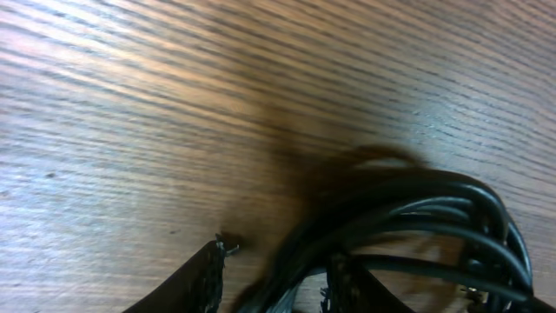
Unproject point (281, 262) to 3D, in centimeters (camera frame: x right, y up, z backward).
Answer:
(0.1, -3.9, -10.5)

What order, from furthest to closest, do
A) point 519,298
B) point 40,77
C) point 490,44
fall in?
point 519,298 > point 490,44 > point 40,77

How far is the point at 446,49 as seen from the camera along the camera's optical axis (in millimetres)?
90

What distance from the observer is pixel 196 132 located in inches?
3.31

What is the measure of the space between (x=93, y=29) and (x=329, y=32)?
0.203 ft

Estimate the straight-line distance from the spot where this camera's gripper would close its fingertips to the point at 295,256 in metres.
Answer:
0.009

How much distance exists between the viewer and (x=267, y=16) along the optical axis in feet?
0.249

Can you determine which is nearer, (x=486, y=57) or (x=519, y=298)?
(x=486, y=57)

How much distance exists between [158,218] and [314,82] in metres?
0.066

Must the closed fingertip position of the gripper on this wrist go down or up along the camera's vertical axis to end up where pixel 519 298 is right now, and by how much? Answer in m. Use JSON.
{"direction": "down", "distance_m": 0.024}

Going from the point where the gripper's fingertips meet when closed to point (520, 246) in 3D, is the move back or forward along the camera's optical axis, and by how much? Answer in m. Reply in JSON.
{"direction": "forward", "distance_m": 0.019}

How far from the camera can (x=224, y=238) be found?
100mm

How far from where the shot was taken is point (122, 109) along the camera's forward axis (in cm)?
7.8

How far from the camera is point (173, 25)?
7.2 centimetres

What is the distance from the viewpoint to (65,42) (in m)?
0.069

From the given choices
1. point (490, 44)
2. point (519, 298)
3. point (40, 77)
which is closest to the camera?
point (40, 77)

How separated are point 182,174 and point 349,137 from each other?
0.056 m

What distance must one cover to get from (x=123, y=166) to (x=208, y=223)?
33 mm

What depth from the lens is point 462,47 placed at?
9.0cm

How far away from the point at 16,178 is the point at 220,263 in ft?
0.208

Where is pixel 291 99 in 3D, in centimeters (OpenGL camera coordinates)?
(0.4, 1.8, -8.6)

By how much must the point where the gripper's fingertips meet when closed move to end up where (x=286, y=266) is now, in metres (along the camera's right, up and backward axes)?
(0.004, -0.006, -0.006)

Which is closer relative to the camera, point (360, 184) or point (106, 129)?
point (106, 129)

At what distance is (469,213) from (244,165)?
0.088m

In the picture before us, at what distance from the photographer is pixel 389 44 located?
0.280 ft

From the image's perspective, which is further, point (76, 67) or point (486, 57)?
point (486, 57)

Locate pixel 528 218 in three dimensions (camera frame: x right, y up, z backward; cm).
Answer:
(11.6, -2.8, -12.9)
